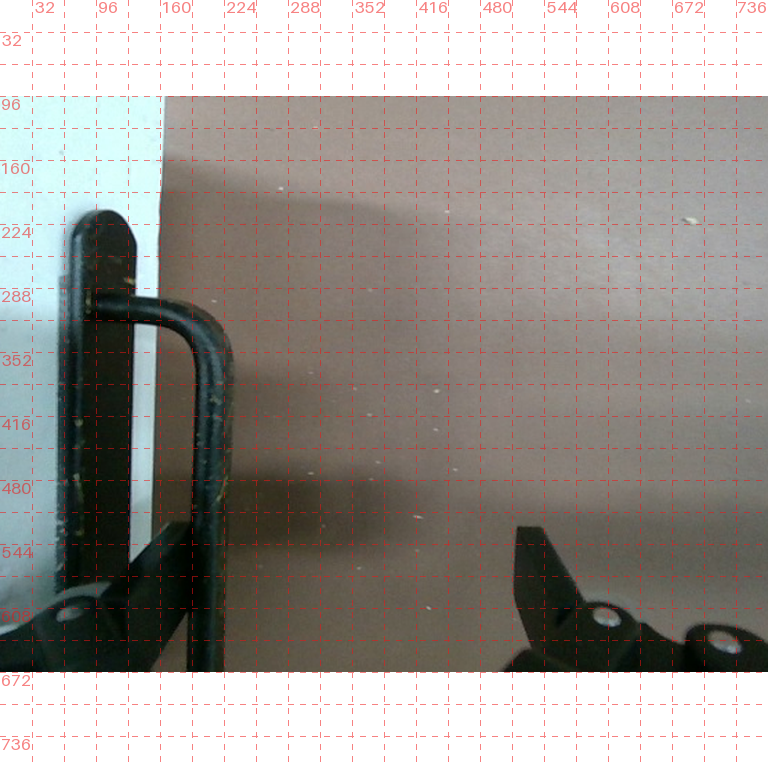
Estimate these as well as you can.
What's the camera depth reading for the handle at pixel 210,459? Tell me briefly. It's 13.6 cm away.
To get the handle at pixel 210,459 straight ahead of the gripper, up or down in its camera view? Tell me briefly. I'd say up.
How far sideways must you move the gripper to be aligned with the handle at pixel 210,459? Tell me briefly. It comes to 3.6 cm left.
